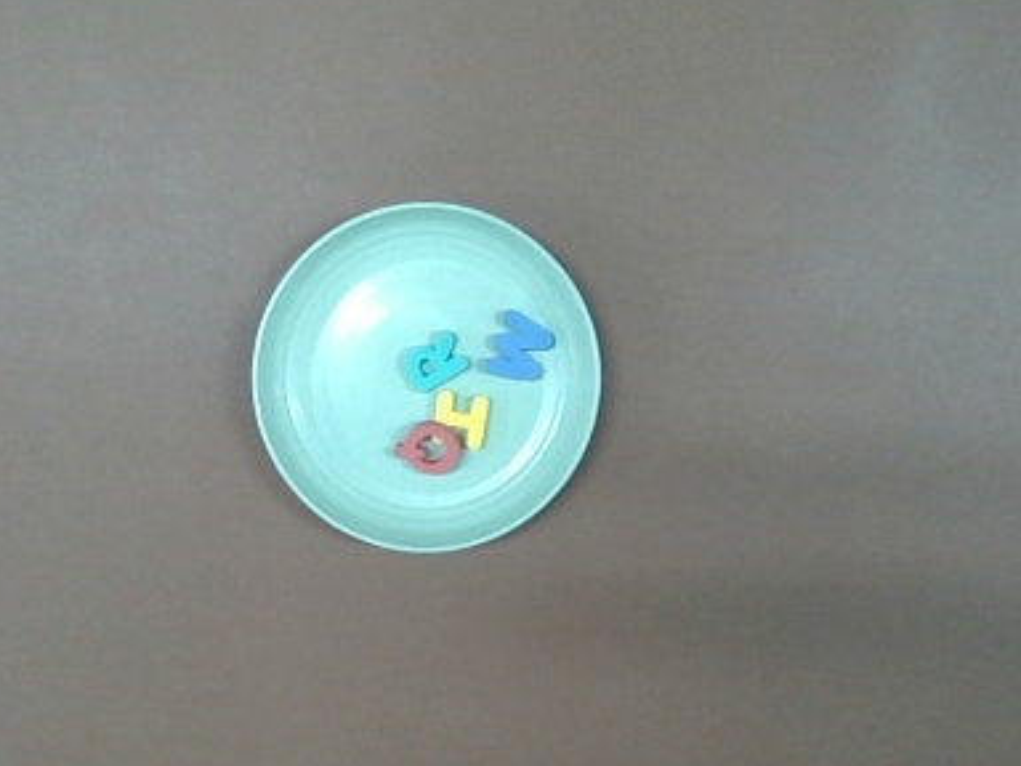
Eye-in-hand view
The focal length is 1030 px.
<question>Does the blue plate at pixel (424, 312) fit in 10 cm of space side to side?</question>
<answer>no</answer>
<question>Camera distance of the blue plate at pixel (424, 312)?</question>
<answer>That's 60.3 cm.</answer>
